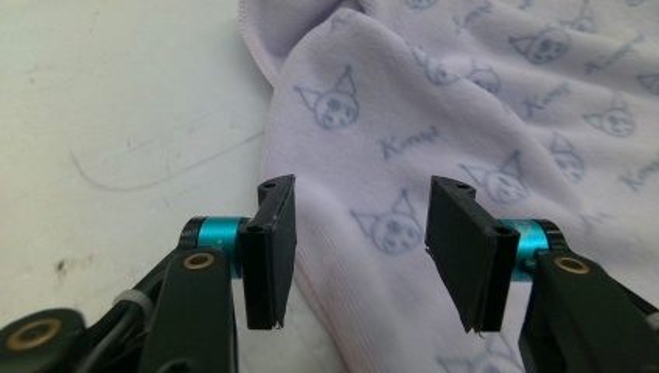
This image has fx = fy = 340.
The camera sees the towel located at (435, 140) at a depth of 16.0 centimetres.
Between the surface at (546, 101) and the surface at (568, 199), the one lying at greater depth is the surface at (546, 101).
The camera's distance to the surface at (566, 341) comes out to 5.5 centimetres.
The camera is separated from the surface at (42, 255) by 12.6 centimetres.
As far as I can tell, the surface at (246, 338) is 11.6 centimetres from the camera.
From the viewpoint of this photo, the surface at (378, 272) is 11.2 centimetres away.
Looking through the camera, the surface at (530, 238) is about 7.6 centimetres away.
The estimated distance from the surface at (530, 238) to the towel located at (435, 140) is 9.1 centimetres.
